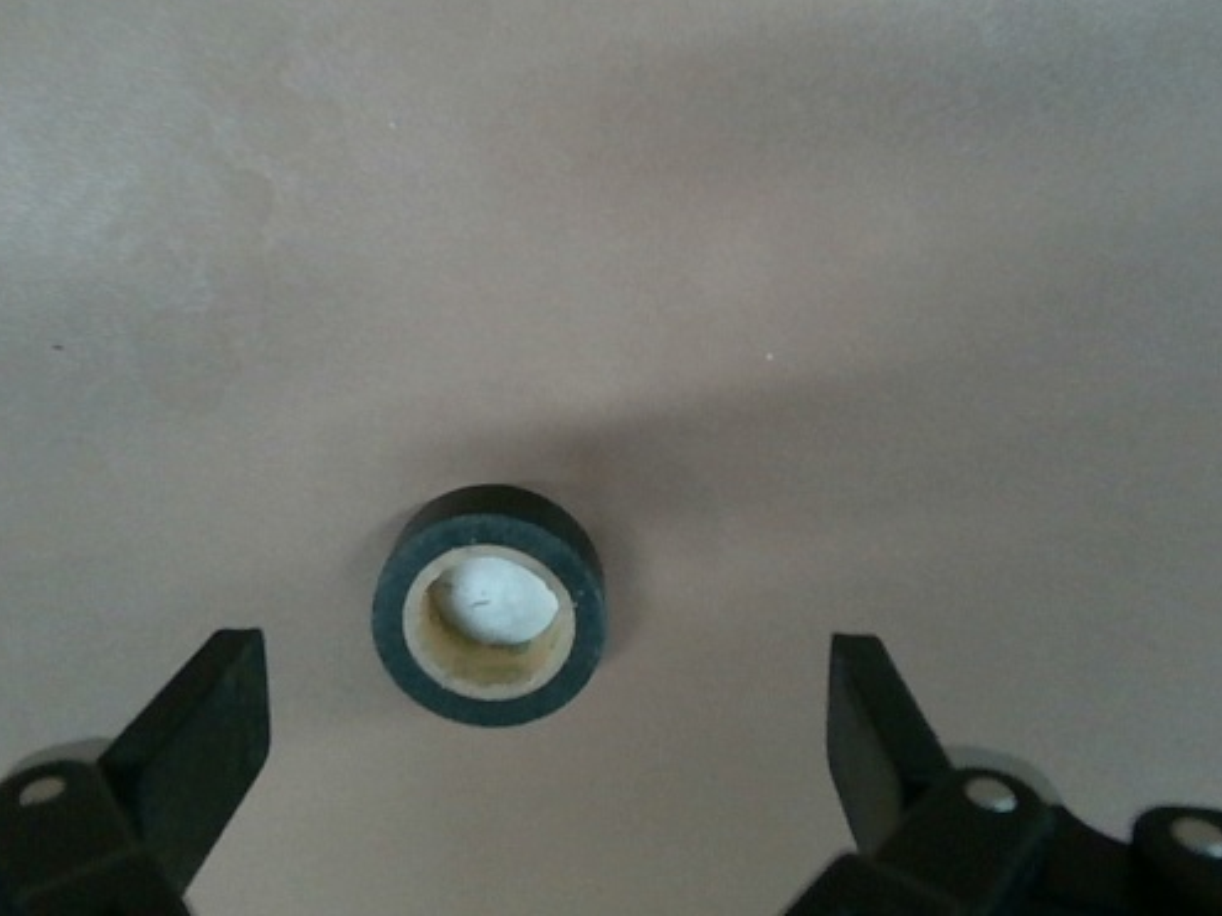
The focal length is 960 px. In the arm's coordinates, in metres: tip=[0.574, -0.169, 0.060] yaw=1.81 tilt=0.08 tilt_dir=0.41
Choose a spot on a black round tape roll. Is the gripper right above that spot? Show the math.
Black round tape roll: pixel (487, 620)
Where the gripper would land: (558, 577)
Gap right in the picture ≈ -0.018 m
Gap up in the picture ≈ -0.019 m
Picture right, in the arm's axes = (cos(yaw), sin(yaw)) = (cos(1.81), sin(1.81)) = (-0.237, 0.972)
Picture up, in the arm's axes = (-sin(yaw), cos(yaw)) = (-0.972, -0.237)
Move = gap right × picture right + gap up × picture up = -0.018 × (-0.237, 0.972) + (-0.019) × (-0.972, -0.237) = (0.023, -0.013) m
New position = tip + move = (0.574, -0.169) + (0.023, -0.013) = (0.597, -0.182) m
Length of the move = √(0.023² + (-0.013)²) = 0.026 m
Lined up (within 0.02 m)? 0.026 ≥ 0.02, so no
